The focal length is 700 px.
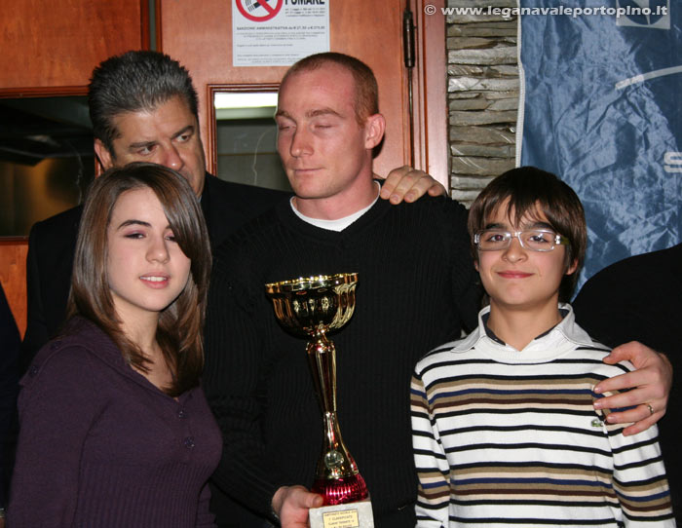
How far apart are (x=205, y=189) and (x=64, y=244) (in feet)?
1.59

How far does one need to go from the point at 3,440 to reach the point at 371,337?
1124 millimetres

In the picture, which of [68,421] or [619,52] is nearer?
[68,421]

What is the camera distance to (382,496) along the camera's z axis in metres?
1.80

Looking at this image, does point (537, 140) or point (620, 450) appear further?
point (537, 140)

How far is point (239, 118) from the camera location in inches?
113

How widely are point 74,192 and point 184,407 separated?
1.46m

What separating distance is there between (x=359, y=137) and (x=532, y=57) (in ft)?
3.63

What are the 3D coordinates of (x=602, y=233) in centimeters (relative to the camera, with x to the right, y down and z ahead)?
(104, -12, 277)

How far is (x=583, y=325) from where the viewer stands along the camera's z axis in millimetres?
2068

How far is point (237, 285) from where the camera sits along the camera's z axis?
1.94m

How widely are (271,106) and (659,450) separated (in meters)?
1.94

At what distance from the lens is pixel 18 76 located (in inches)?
111

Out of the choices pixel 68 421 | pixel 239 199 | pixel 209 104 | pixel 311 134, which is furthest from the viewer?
pixel 209 104

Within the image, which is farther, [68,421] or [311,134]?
[311,134]

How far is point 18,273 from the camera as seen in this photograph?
285 cm

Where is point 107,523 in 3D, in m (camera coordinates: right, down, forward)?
(-0.51, 0.57, 1.53)

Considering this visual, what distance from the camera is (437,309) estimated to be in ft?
6.35

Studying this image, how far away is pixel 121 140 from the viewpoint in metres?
2.14

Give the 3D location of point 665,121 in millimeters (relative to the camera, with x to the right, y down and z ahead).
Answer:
(1268, -557, 2727)

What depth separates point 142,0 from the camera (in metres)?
2.82

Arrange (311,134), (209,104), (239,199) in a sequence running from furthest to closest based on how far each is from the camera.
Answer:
(209,104), (239,199), (311,134)

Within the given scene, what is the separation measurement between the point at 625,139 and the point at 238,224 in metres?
1.56
